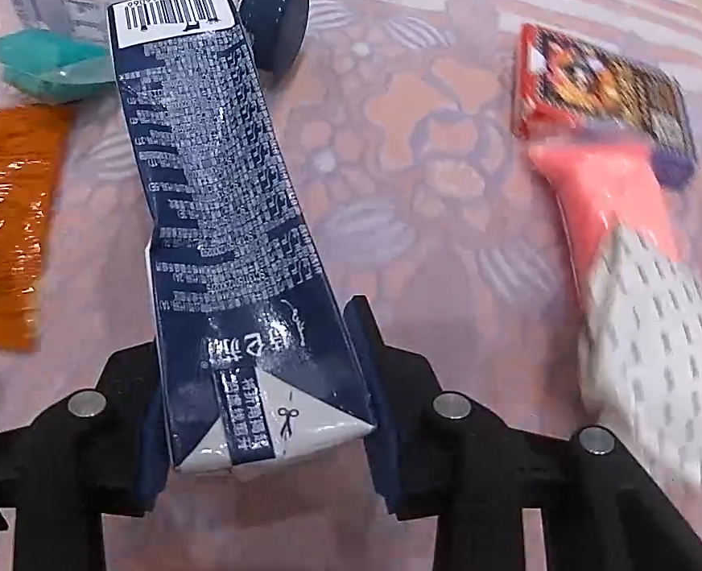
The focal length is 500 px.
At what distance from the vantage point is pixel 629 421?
117 mm

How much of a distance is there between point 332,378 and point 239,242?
1.33 inches

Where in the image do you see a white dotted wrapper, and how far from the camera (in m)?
[667, 361], 0.126 m

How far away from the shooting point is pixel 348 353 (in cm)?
9.3

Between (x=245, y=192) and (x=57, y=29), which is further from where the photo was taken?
(x=57, y=29)

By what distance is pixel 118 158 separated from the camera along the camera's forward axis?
0.17 metres

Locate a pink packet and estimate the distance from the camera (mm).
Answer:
(606, 184), 156 mm

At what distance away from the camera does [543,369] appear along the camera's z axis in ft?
0.50

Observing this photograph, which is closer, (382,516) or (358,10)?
(382,516)

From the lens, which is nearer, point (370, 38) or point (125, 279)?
point (125, 279)

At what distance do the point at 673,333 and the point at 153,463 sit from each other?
147mm

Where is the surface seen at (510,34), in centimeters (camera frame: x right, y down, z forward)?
(8.5, -12.1, 21.8)

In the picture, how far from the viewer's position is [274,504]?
0.13 metres

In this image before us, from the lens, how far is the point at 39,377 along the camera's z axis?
0.453 ft

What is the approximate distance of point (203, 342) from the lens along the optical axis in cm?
9.0

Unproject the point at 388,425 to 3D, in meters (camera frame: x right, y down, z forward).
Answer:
(0.007, 0.024, 0.083)

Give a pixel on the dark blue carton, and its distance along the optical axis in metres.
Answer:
[216,184], 0.104 metres

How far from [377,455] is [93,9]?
0.19m

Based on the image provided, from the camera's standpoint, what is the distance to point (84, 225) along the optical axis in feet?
0.53

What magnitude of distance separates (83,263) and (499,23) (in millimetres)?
223

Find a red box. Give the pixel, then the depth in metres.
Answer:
(604, 88), 0.185 metres
